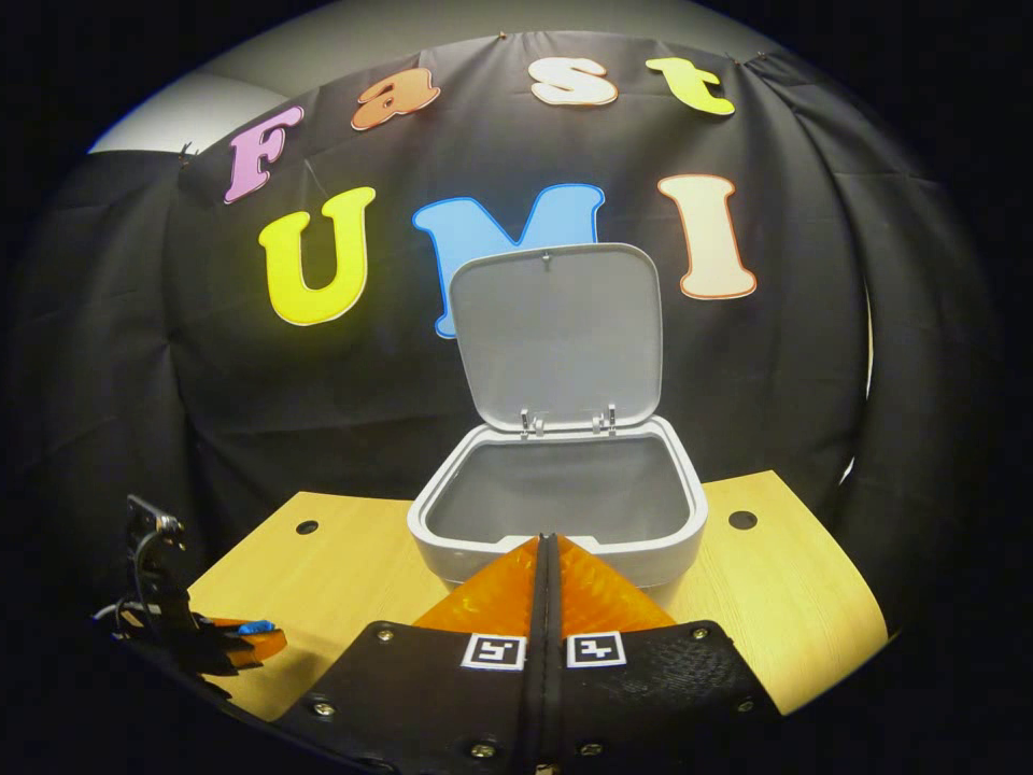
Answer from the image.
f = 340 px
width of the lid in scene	8.0 in.
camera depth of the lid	12.2 in.
